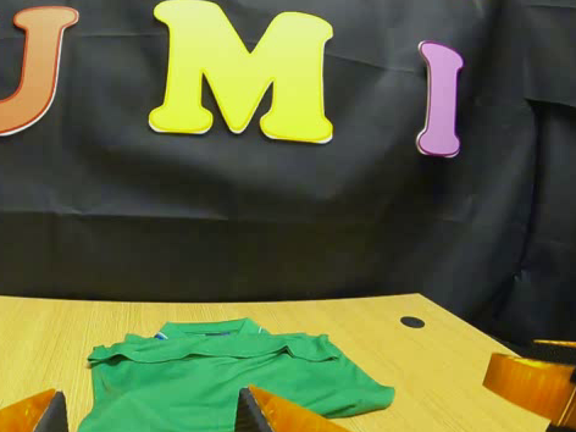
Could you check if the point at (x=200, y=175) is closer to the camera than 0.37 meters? No
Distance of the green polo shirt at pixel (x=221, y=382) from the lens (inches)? 17.1 inches
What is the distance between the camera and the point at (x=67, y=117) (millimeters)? 566 millimeters
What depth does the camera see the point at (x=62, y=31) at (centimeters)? 54.4 centimeters
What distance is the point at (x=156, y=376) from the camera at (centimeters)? 42.8 centimeters
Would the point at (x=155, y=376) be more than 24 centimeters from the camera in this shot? Yes
